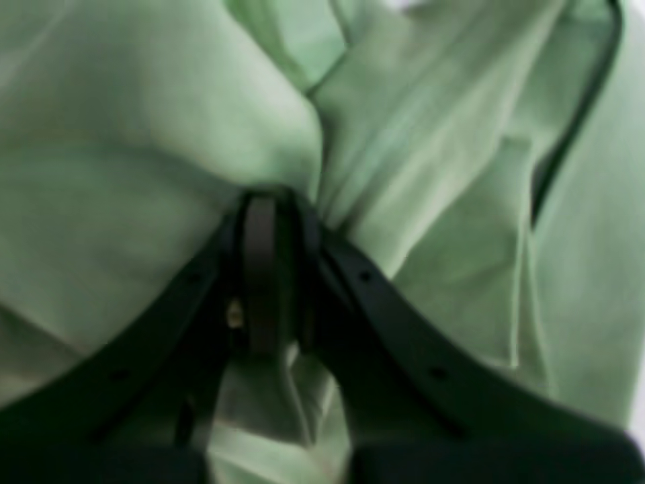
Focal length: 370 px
Which is more close to camera, point 357,370 or point 297,308?
point 357,370
Is distance camera to point 481,317 smaller than 0.25 m? Return a boolean.
True
Quick check: how far is point 549,302 from point 481,317? Answer in metres. No need to be exact.
0.02
How far away does point 385,111 sit from the point where this was shot? Answer in metres. No need to be exact.
0.11
In this photo, does point 254,129 lie less than 0.05 m from the point the shot was taken from? Return a boolean.
False
Along the viewing direction, how far away is point 549,302? Answer in metres. No need to be exact.
0.12
How long would a straight line from point 560,335 to point 385,111 be? Answer in metres. No need to be exact.
0.09
